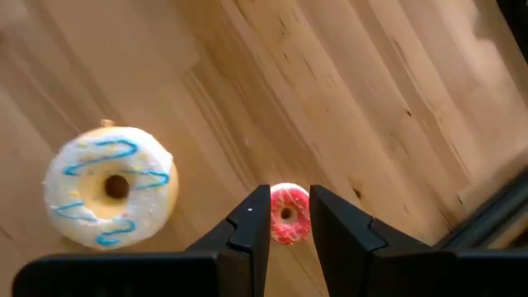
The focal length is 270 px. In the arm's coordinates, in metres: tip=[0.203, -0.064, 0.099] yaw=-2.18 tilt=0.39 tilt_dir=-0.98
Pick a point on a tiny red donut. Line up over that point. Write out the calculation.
Tiny red donut: at (287, 214)
Where the gripper would land: (261, 172)
Gap right in the image ≈ 0.019 m
Gap up in the image ≈ -0.033 m
Image right, in the arm's axes = (cos(yaw), sin(yaw)) = (cos(-2.18), sin(-2.18)) = (-0.572, -0.820)
Image up, in the arm's axes = (-sin(yaw), cos(yaw)) = (0.820, -0.572)
Move = gap right × image right + gap up × image up = 0.019 × (-0.572, -0.820) + (-0.033) × (0.820, -0.572) = (-0.038, 0.003) m
New position = tip + move = (0.203, -0.064) + (-0.038, 0.003) = (0.165, -0.061) m
Length of the move = √((-0.038)² + 0.003²) = 0.038 m
Lined up before moving (within 0.02 m)? 0.038 ≥ 0.02, so no
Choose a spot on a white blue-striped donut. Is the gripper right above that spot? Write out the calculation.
White blue-striped donut: at (111, 186)
Where the gripper would land: (261, 172)
Gap right in the image ≈ -0.106 m
Gap up in the image ≈ -0.007 m
Image right, in the arm's axes = (cos(yaw), sin(yaw)) = (cos(-2.18), sin(-2.18)) = (-0.572, -0.820)
Image up, in the arm's axes = (-sin(yaw), cos(yaw)) = (0.820, -0.572)
Move = gap right × image right + gap up × image up = -0.106 × (-0.572, -0.820) + (-0.007) × (0.820, -0.572) = (0.055, 0.091) m
New position = tip + move = (0.203, -0.064) + (0.055, 0.091) = (0.258, 0.027) m
Length of the move = √(0.055² + 0.091²) = 0.106 m
Lined up (within 0.02 m)? 0.106 ≥ 0.02, so no
